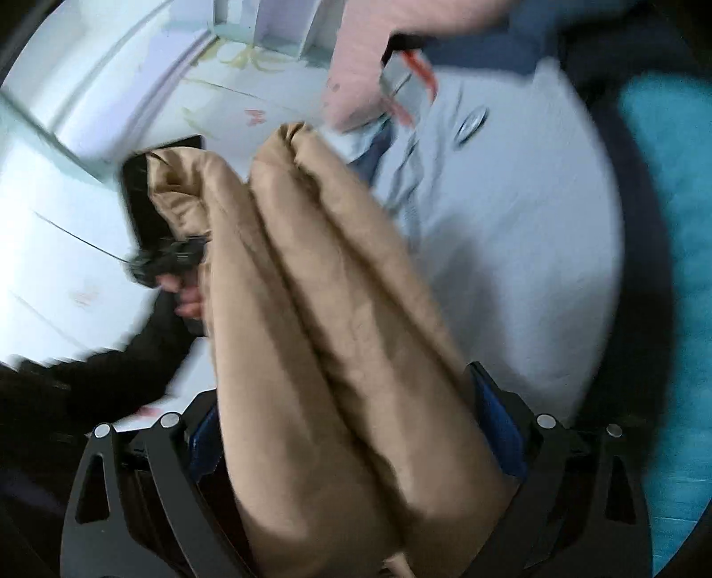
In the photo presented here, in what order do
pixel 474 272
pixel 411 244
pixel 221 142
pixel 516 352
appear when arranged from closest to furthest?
pixel 516 352, pixel 474 272, pixel 411 244, pixel 221 142

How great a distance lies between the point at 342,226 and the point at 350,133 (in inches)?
25.49

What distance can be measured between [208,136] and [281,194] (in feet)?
3.38

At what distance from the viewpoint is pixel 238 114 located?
2.794 ft

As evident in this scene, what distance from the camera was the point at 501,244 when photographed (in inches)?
5.99

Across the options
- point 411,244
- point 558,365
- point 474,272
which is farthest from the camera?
point 411,244

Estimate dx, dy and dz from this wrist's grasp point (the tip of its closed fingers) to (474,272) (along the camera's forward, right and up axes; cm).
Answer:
(4.1, 7.7, 4.8)

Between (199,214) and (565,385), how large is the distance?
218 millimetres

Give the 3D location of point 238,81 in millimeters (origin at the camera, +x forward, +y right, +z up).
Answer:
(831, -498, 878)

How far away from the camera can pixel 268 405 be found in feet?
0.24

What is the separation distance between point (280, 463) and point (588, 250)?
5.82 inches

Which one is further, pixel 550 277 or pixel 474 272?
pixel 474 272

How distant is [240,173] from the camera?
0.88 meters

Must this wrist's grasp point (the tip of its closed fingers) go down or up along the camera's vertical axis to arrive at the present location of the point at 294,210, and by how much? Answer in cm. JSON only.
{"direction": "up", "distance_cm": 7.2}

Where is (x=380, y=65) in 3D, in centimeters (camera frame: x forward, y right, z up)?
(33.5, 4.0, 36.5)

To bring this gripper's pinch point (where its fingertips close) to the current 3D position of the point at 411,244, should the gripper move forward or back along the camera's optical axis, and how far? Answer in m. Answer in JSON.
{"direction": "forward", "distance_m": 0.136}

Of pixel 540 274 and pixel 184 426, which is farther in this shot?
pixel 540 274

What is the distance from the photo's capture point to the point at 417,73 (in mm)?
298

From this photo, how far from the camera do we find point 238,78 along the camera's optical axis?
82.9 centimetres

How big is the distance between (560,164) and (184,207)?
23.0cm

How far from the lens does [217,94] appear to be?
80.8 centimetres

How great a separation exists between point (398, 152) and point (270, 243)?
1.119 feet

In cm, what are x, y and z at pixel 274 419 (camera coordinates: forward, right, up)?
(7.2, -2.4, -3.8)

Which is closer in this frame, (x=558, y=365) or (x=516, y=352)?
(x=558, y=365)

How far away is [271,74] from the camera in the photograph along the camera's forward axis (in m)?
0.88

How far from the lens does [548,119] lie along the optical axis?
117 mm

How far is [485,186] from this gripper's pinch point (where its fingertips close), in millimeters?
156
